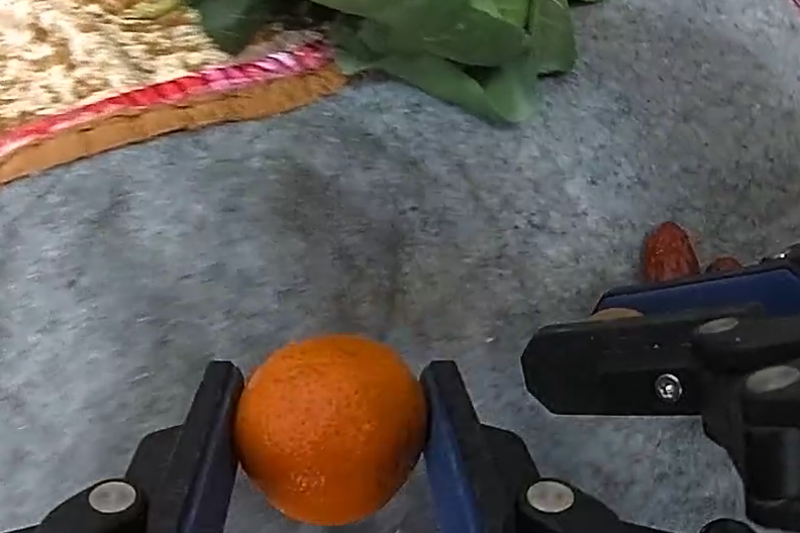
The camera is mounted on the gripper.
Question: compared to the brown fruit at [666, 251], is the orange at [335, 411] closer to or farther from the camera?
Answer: closer

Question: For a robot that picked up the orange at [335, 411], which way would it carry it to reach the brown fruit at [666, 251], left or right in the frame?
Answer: right

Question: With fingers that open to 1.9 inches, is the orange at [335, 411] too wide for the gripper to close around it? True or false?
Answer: false

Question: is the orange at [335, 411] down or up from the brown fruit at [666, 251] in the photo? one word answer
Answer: down

